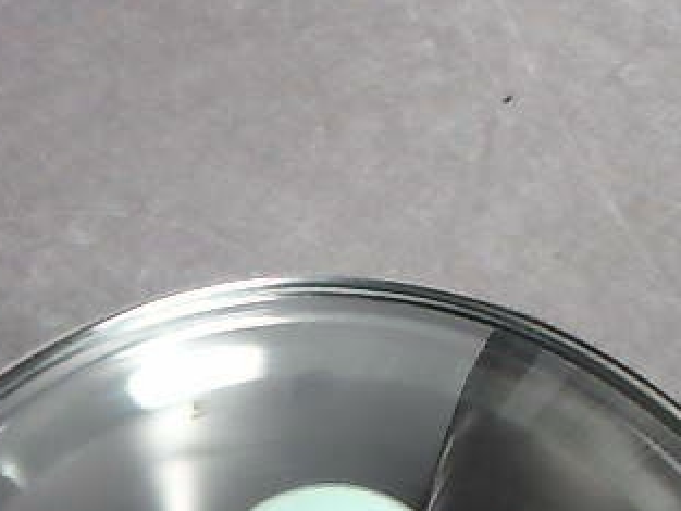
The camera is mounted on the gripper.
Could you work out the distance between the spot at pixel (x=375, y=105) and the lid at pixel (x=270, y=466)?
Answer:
28.4cm
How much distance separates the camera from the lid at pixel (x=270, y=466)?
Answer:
17.7cm
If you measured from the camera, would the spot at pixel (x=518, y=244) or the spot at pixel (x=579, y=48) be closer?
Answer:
the spot at pixel (x=518, y=244)
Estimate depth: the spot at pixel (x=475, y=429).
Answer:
17.4cm
